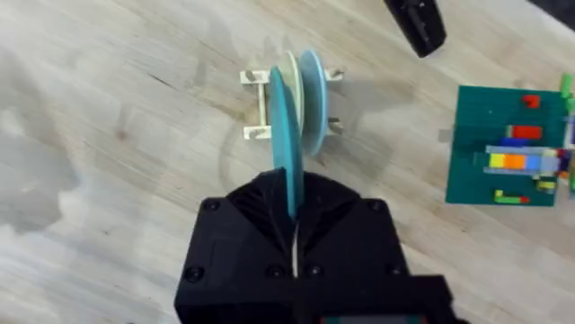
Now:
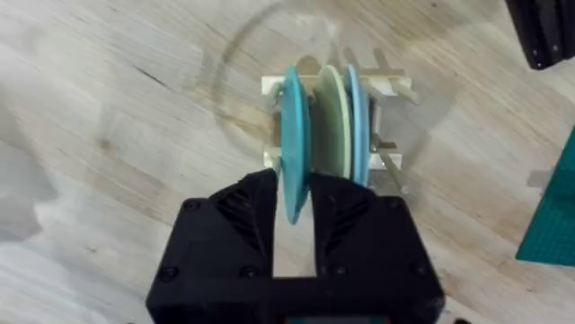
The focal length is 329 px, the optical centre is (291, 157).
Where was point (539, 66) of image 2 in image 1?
[424, 55]
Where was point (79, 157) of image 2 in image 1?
[100, 147]
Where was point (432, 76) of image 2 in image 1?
[357, 67]
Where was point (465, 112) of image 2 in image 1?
[384, 91]
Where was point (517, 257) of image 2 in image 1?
[446, 201]
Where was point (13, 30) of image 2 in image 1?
[60, 54]
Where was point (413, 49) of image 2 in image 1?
[341, 50]
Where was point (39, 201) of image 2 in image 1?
[63, 190]
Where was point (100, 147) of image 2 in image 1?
[117, 137]
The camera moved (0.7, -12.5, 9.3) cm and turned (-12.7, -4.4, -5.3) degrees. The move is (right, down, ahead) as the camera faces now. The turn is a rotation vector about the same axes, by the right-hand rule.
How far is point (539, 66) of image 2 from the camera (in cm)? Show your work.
In image 1: (424, 55)
Lens distortion: small
Corrected for the turn = (424, 55) rotated by (12.7, 4.4, 5.3) degrees = (484, -22)
Parallax in y = -22 − 66 = -88 px
Pixels from centre = -22 − 157 = -179 px
Depth = (focal length × move down − pixels from centre × move ahead) ÷ parallax = (329 × (-12.5) − (-179) × 9.3) ÷ (-88) = (-4112.5 − (-1664.7)) ÷ (-88) = -2447.8 ÷ (-88) = 27.8 cm
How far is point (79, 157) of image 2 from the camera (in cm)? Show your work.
In image 1: (100, 147)
Lens distortion: small
Corrected for the turn = (100, 147) rotated by (12.7, 4.4, 5.3) degrees = (131, 58)
Parallax in y = 58 − 157 = -99 px
Pixels from centre = 58 − 157 = -99 px
Depth = (focal length × move down − pixels from centre × move ahead) ÷ parallax = (329 × (-12.5) − (-99) × 9.3) ÷ (-99) = (-4112.5 − (-920.7)) ÷ (-99) = -3191.8 ÷ (-99) = 32.2 cm
